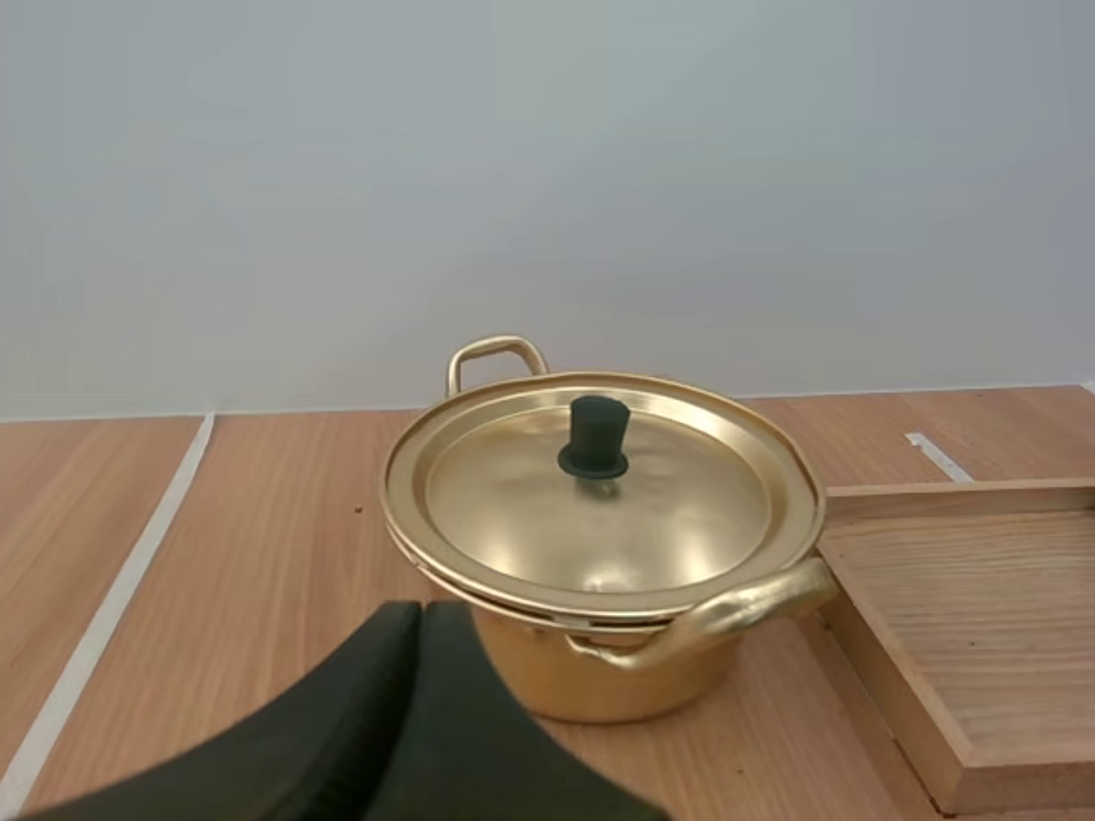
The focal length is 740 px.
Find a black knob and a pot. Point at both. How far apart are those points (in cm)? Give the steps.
Black knob: pixel (593, 453), depth ≈ 27.9 cm
Pot: pixel (623, 519), depth ≈ 26.1 cm
Gap in the image plane ≈ 2.5 cm
Depth gap = 27.9 - 26.1 = 1.8 cm
Straight-line distance = √(gap in the image plane² + depth gap²) = √(2.5² + 1.8²) = 3.1 cm
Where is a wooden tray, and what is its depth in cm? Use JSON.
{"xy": [963, 623], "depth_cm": 30.8}
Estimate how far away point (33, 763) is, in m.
0.26
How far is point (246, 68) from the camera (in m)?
0.39
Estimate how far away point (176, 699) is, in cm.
28.7
